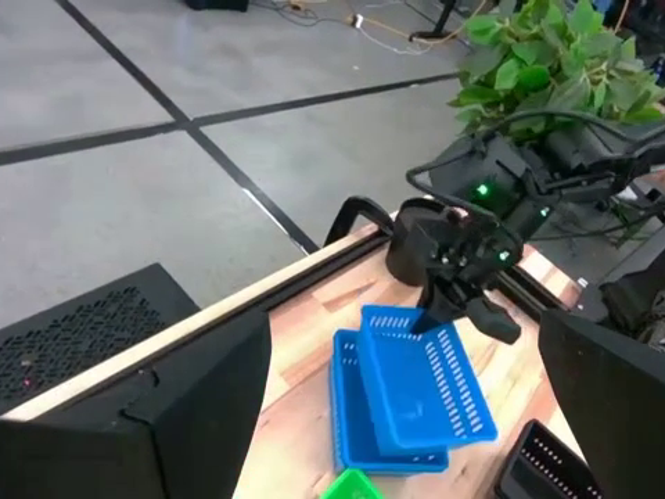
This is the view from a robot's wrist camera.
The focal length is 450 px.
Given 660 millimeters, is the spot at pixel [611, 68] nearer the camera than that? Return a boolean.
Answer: true
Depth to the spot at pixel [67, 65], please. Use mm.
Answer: 2347 millimeters
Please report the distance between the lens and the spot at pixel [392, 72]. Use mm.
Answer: 3826 millimeters
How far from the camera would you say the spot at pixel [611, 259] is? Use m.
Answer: 2.673 meters
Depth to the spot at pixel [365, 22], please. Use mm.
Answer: 4512 millimeters
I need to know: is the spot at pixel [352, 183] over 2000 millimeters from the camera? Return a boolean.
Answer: true
